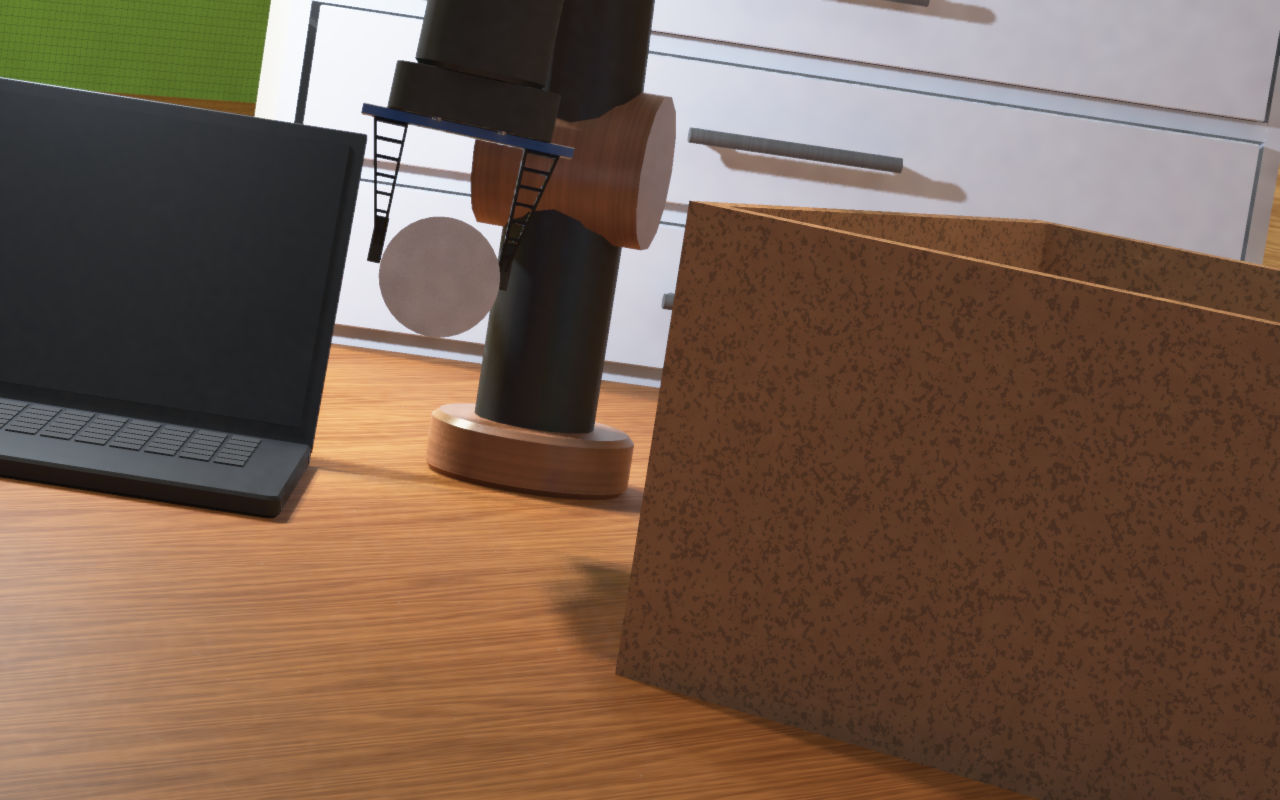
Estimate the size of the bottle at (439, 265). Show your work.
Actual size ≈ 6.0 cm
Endpoints: (439, 216), (439, 337)
Apparent size = 337 - 216 = 121 px
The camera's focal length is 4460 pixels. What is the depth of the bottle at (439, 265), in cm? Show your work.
Distance = focal length × actual size / apparent size = 4460 × 6.0 / 121 = 221.2 cm
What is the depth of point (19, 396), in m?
2.537
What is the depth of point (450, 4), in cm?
228.9
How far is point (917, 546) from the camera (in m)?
1.942
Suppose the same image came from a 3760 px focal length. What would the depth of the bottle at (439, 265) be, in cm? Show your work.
Distance = focal length × actual size / apparent size = 3760 × 6.0 / 121 = 186.4 cm
